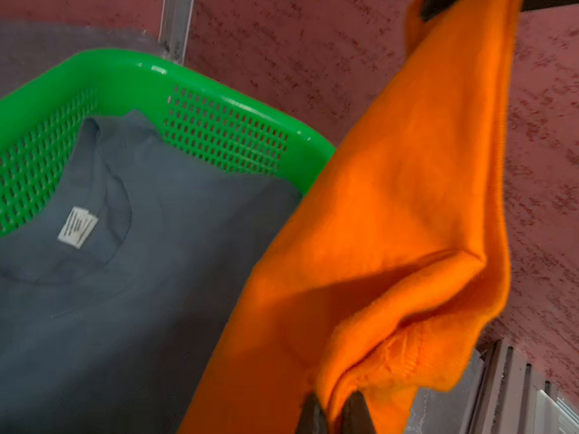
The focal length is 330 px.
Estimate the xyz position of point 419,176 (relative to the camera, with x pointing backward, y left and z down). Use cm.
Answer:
(-11.7, -4.9, -1.4)

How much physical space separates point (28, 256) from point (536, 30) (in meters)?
0.474

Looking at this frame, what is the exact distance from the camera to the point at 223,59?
2.000 feet

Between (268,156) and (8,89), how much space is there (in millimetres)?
279

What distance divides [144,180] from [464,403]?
0.397 metres

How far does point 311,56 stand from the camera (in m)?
0.490

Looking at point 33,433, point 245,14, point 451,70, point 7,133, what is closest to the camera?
point 451,70

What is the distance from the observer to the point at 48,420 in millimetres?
205

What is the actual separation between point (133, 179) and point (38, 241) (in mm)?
98

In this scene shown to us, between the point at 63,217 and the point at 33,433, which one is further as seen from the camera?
the point at 63,217

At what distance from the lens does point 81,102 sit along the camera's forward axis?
30.7cm

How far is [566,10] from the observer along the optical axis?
0.948 ft

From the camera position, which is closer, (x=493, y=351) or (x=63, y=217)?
(x=63, y=217)

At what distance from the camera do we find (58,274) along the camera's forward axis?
25.7 centimetres

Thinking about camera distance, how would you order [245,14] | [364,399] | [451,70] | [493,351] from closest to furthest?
[364,399] → [451,70] → [493,351] → [245,14]

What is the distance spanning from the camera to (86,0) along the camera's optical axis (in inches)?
21.46

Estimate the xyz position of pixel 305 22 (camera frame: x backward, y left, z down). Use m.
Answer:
(-0.479, -0.026, -0.262)

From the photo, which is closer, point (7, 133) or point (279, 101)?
point (7, 133)

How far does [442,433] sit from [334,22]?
48.0 centimetres

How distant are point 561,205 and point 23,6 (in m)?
0.728

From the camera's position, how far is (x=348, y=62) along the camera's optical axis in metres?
0.453

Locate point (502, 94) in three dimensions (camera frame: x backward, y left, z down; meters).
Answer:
(-0.106, -0.074, -0.040)

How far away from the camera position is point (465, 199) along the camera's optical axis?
10.9cm
